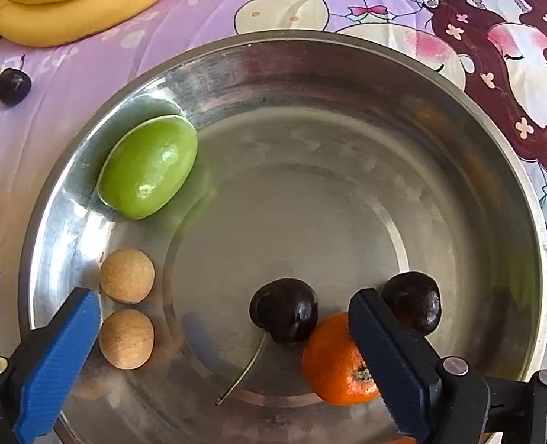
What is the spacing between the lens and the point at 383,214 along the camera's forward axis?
0.561ft

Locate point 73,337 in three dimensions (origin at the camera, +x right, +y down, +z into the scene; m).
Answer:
(-0.052, 0.032, 0.083)

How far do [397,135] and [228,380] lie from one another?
0.469 feet

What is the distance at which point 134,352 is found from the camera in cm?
13.9

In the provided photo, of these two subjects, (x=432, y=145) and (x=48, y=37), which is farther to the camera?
(x=48, y=37)

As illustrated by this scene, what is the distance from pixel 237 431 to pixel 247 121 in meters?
0.155

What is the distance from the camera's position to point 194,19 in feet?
0.690

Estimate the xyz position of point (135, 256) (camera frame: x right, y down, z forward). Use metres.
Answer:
(-0.061, 0.016, 0.154)

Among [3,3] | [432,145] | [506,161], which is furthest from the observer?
[3,3]

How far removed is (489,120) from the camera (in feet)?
0.474

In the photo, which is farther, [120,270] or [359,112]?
[359,112]

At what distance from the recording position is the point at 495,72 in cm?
18.4

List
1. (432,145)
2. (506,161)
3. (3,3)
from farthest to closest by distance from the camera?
(3,3)
(432,145)
(506,161)

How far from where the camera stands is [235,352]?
0.512ft

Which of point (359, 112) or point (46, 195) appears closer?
point (46, 195)

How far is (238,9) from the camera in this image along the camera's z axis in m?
0.209

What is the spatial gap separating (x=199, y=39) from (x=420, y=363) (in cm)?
20.6

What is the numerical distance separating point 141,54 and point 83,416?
0.210 meters

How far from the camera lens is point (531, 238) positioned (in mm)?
131

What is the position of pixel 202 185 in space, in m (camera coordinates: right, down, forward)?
(-0.036, -0.018, 0.181)

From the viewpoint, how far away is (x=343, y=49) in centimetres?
16.3

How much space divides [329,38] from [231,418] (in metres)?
0.186

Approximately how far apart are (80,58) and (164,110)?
0.356 ft
